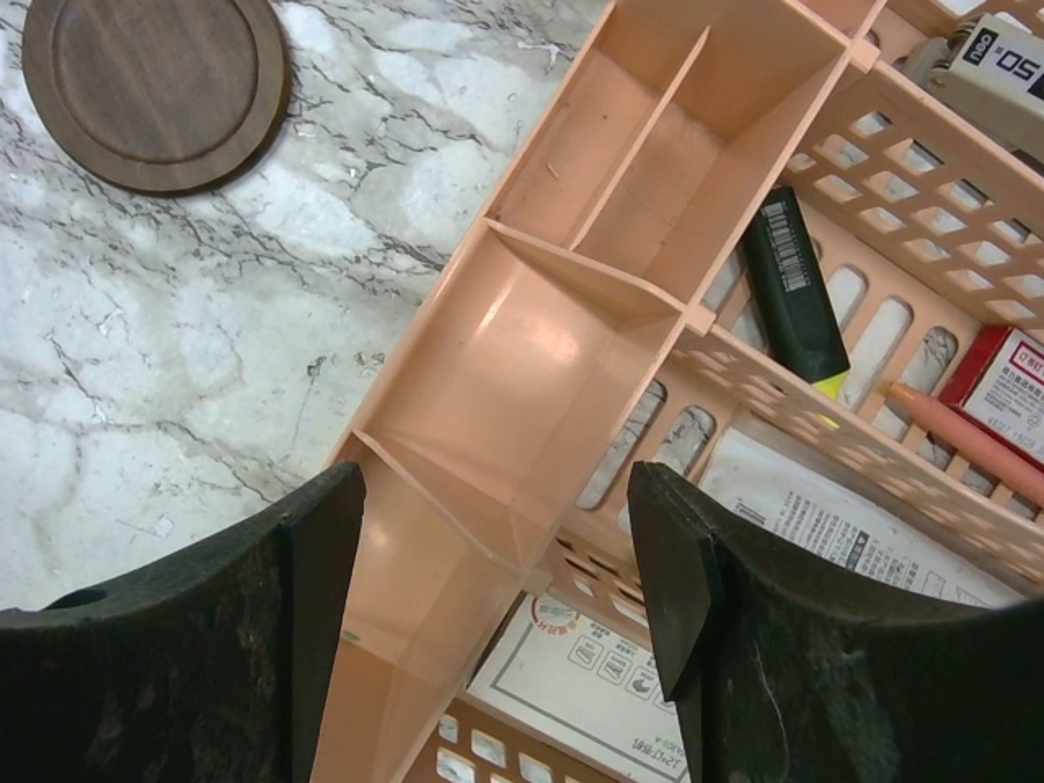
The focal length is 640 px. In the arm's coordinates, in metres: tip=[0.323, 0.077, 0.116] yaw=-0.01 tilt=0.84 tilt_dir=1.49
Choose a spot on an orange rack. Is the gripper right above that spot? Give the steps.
Orange rack: pixel (555, 327)
Where the gripper would land: (484, 436)
Error right in the image ~ 0.025 m
Error up in the image ~ 0.038 m
Image right, in the arm's axes = (cos(yaw), sin(yaw)) = (cos(-0.01), sin(-0.01)) = (1.000, -0.010)
Image up, in the arm's axes = (-sin(yaw), cos(yaw)) = (0.010, 1.000)
Move = error right * image right + error up * image up = 0.025 * (1.000, -0.010) + 0.038 * (0.010, 1.000) = (0.025, 0.038) m
Target = tip + move = (0.323, 0.077) + (0.025, 0.038) = (0.348, 0.115) m
Length of the move = sqrt(0.025**2 + 0.038**2) = 0.045 m
Lined up (within 0.02 m)? 0.045 >= 0.02, so no
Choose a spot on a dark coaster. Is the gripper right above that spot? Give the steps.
Dark coaster: pixel (154, 92)
Where the gripper would land: (484, 436)
Error right in the image ~ -0.115 m
Error up in the image ~ 0.123 m
Image right, in the arm's axes = (cos(yaw), sin(yaw)) = (cos(-0.01), sin(-0.01)) = (1.000, -0.010)
Image up, in the arm's axes = (-sin(yaw), cos(yaw)) = (0.010, 1.000)
Move = error right * image right + error up * image up = -0.115 * (1.000, -0.010) + 0.123 * (0.010, 1.000) = (-0.114, 0.124) m
Target = tip + move = (0.323, 0.077) + (-0.114, 0.124) = (0.209, 0.201) m
Length of the move = sqrt((-0.114)**2 + 0.124**2) = 0.168 m
Lined up (within 0.02 m)? 0.168 >= 0.02, so no
